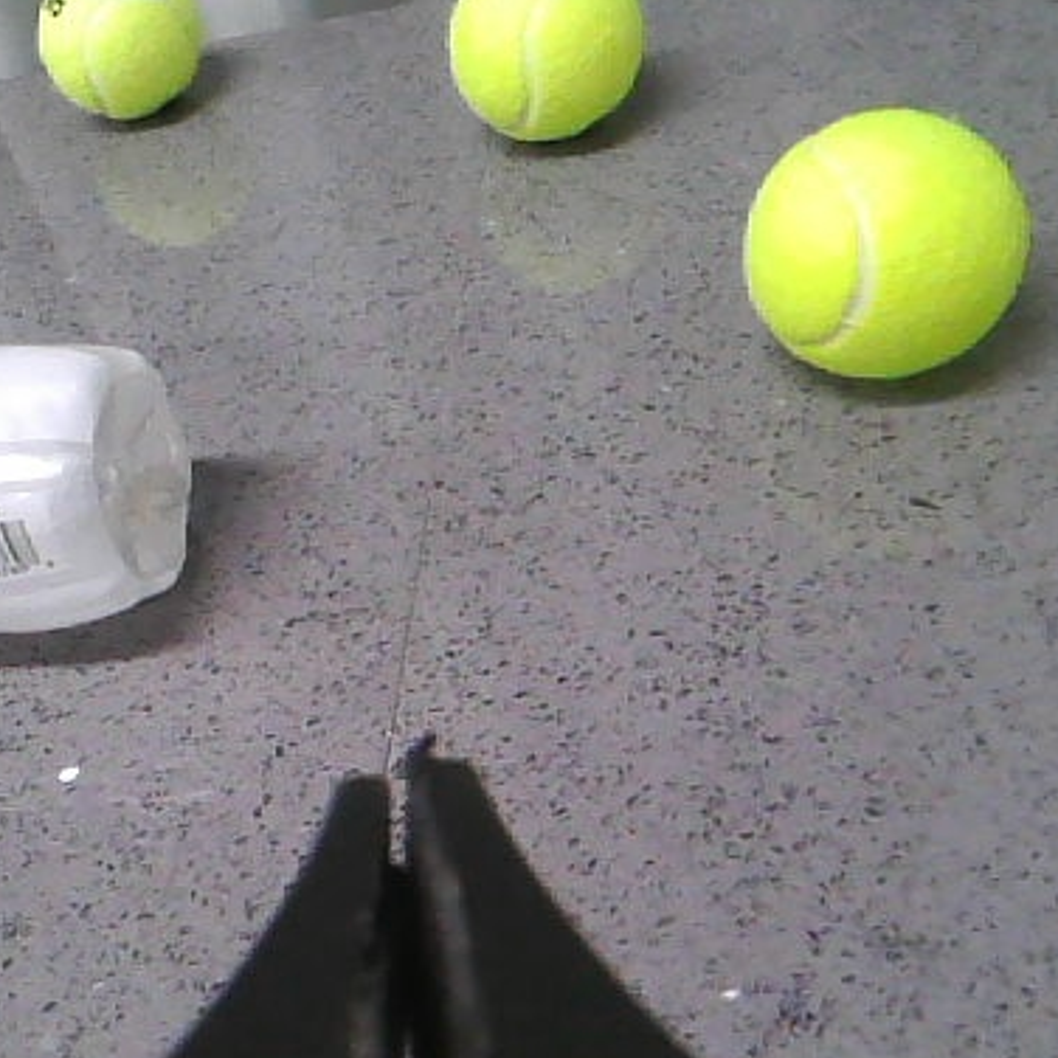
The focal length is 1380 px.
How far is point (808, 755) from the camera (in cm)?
28.5
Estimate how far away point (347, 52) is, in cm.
60.0
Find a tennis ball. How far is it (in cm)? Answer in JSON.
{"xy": [887, 229], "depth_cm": 32.6}
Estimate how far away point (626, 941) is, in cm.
26.5
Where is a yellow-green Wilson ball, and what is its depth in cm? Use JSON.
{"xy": [550, 26], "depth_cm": 45.7}
